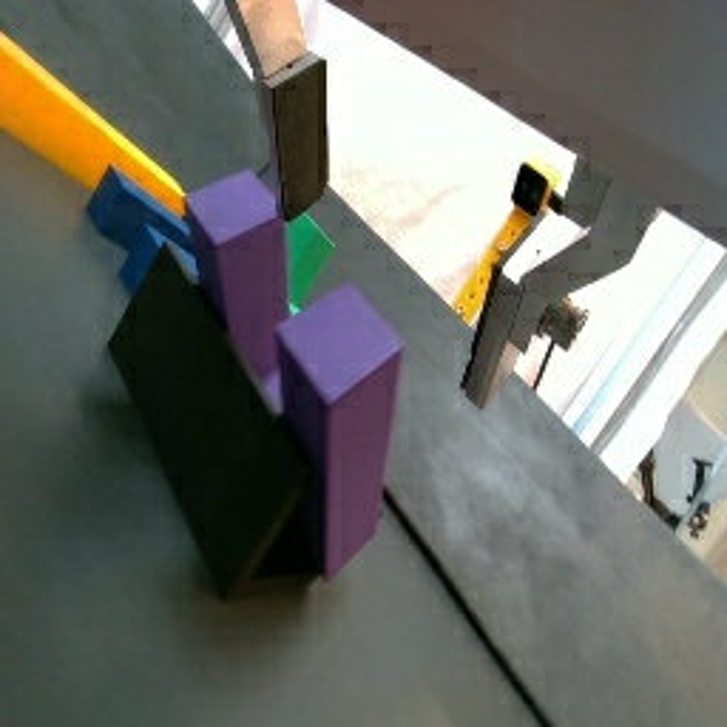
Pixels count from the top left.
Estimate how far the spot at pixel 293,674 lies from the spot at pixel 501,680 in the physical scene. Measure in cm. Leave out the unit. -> 20.6
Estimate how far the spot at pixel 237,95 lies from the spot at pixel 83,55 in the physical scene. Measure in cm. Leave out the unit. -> 21.7
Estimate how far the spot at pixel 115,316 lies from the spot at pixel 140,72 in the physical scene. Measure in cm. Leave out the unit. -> 32.4
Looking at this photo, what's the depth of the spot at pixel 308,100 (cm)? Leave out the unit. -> 14.3
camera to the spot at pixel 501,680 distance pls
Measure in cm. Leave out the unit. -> 30.5
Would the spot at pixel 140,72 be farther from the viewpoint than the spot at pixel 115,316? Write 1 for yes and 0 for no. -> 1
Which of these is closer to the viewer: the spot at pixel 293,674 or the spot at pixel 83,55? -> spot at pixel 293,674
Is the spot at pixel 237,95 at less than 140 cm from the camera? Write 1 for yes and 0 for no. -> 1
